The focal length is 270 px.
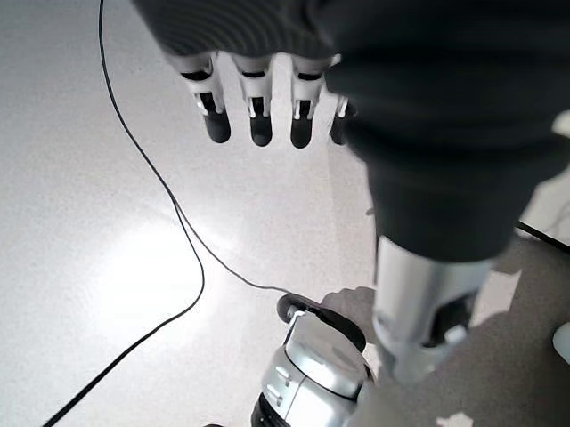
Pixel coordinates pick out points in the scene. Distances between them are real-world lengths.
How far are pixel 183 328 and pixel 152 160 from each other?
0.412 m

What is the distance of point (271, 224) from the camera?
651mm

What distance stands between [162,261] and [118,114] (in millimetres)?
411

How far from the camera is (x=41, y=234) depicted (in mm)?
632

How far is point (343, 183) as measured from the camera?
67.8cm

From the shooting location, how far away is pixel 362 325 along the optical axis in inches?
23.56

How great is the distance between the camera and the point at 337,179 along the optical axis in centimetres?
68.0

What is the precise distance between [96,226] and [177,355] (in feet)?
1.144

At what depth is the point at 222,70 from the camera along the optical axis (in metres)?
0.754

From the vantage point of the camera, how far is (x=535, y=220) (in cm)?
59.7

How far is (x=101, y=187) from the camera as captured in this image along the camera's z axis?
66.5 cm

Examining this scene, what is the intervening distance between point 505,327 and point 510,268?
0.129 m

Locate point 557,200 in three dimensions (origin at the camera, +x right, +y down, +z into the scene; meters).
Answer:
(0.522, -0.064, 0.520)

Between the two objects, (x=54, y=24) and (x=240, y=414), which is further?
(x=54, y=24)

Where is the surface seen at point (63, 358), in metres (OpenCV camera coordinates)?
(-0.444, 0.254, 0.568)

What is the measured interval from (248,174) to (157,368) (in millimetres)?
473

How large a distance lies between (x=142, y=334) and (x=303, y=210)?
1.461 feet

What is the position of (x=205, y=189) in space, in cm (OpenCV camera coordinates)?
(-18.4, -11.2, 66.9)

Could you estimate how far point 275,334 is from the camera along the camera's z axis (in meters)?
0.590
